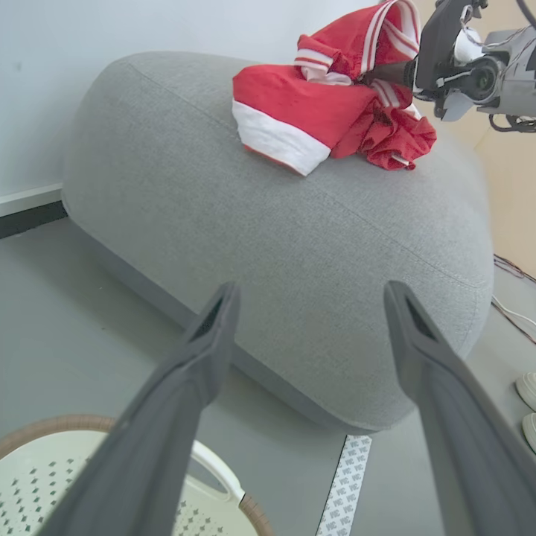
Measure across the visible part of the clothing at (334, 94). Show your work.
Actual size ≈ 18.9 cm
Opposite edges: (232, 109), (398, 85)
Size in pixels = √((398 - 232)² + (109 - 85)²) = 168 px
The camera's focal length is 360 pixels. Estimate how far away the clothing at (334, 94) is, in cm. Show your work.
Depth = focal length × actual size / size in pixels = 360 × 18.9 / 168 = 40.5 cm
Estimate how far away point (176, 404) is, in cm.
7.6
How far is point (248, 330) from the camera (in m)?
0.454
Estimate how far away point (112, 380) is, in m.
0.459
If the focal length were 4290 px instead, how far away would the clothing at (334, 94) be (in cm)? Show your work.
Depth = focal length × actual size / size in pixels = 4290 × 18.9 / 168 = 482.6 cm
